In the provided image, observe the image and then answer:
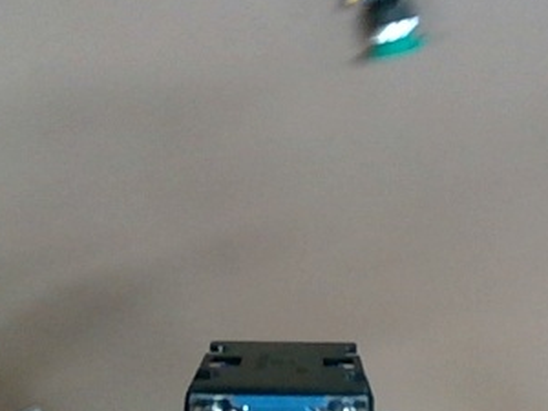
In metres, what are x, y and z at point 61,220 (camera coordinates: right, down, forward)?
(-0.142, 0.010, 0.488)

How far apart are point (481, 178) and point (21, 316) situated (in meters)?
0.339

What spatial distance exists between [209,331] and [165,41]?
210mm

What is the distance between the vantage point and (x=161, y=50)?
1.493ft

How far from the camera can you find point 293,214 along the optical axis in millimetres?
498

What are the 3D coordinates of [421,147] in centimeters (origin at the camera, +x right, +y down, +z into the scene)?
(10.3, -4.1, 48.8)

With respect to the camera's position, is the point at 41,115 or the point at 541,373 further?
the point at 541,373

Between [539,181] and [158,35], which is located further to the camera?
[539,181]

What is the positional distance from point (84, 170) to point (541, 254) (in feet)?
1.104

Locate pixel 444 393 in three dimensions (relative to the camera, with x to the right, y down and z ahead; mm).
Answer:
(137, 151, 559)

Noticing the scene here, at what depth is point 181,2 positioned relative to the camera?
44.7 centimetres

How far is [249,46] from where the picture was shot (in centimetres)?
45.8

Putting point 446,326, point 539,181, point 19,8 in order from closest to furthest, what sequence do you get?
point 19,8 < point 539,181 < point 446,326

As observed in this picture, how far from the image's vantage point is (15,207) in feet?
1.582

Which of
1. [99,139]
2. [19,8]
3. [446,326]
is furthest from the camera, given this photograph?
[446,326]

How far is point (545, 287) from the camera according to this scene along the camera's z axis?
0.534m

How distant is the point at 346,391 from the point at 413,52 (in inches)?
14.22

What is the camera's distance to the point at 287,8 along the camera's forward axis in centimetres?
45.2

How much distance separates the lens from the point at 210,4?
1.470 feet

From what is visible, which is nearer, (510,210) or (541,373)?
(510,210)

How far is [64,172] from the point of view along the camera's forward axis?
47.7 cm

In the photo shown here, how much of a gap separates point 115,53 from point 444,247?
0.873 feet

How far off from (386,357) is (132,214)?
220 millimetres
